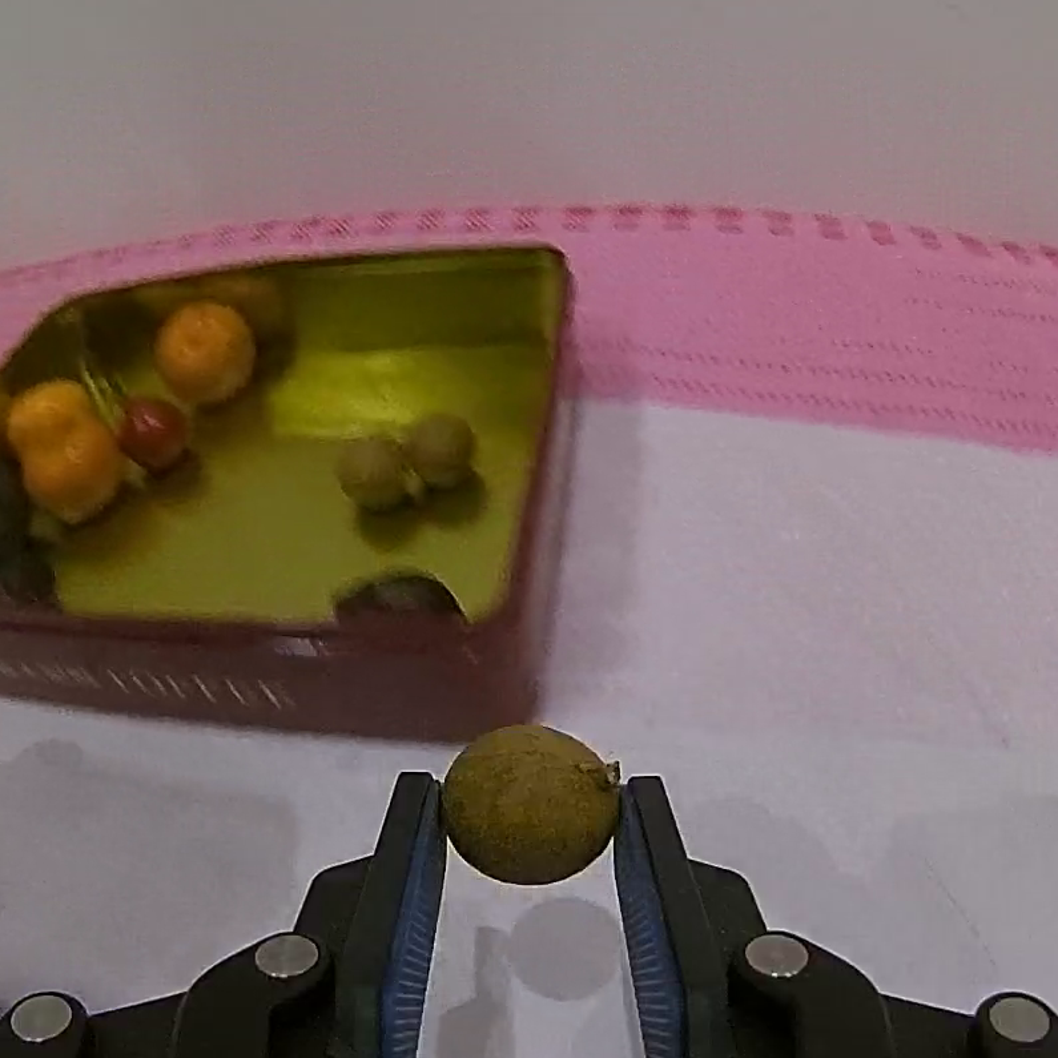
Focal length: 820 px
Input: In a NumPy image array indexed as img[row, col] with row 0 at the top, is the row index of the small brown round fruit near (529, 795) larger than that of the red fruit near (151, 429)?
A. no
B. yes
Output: B
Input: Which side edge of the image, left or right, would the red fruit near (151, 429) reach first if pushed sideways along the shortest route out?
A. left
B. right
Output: A
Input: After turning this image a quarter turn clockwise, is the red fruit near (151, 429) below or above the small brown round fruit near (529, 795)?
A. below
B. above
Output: B
